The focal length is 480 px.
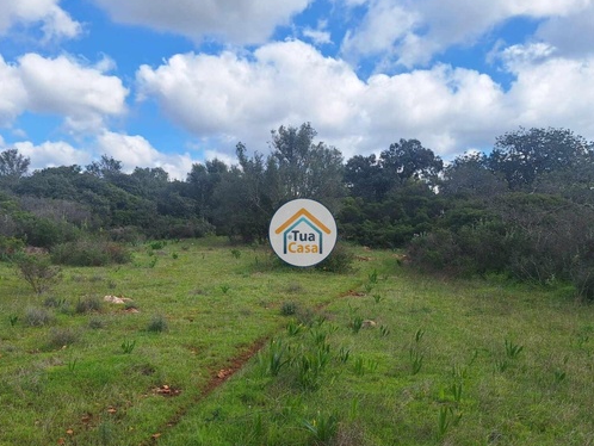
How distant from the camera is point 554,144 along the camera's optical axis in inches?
1504

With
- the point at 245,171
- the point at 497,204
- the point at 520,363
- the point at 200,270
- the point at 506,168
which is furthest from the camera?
the point at 506,168

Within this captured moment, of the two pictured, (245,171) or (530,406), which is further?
(245,171)

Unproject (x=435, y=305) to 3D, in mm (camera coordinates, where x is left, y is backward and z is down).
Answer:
(-2795, -9685, 1670)

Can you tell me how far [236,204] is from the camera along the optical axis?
25722 millimetres

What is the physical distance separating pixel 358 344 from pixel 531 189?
3073cm

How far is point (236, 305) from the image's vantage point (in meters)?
9.13

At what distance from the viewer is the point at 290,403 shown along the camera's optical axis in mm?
4162

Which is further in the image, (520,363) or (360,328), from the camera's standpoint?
(360,328)

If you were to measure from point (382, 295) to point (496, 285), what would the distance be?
3.78m

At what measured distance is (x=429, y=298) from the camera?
10589 mm

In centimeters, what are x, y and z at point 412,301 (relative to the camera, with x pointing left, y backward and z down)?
(-242, -1013, 164)

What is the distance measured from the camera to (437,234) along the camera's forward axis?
16142mm

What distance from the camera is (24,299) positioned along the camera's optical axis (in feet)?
30.2

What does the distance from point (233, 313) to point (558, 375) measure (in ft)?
17.1

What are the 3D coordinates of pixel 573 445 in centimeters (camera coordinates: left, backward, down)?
(-204, -352, 164)

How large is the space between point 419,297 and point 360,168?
2975 centimetres

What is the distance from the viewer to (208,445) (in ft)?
11.5

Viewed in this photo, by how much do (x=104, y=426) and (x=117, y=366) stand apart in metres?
1.44

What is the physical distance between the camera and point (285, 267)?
15.2m

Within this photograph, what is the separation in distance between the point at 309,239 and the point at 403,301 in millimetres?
2370

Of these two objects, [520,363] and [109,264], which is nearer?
[520,363]

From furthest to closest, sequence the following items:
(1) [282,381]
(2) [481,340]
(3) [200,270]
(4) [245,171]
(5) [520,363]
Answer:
(4) [245,171] > (3) [200,270] > (2) [481,340] > (5) [520,363] > (1) [282,381]
